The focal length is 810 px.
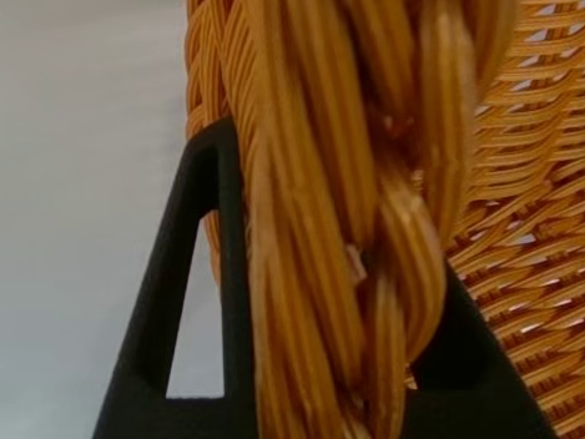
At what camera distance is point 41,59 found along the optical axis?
0.575 feet

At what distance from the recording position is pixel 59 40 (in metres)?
0.18

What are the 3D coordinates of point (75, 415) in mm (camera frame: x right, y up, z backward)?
(-60, -54, -219)

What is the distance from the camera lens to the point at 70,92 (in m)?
0.18

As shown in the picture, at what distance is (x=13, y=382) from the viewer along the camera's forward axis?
0.668 ft

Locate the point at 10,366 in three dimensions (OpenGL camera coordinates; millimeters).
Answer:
(-72, -37, -201)

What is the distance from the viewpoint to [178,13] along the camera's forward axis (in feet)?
0.62

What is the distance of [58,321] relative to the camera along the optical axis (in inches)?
8.05

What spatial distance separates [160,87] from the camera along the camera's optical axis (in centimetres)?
19.5

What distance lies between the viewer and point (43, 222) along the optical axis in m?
0.19

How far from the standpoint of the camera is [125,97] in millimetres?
191
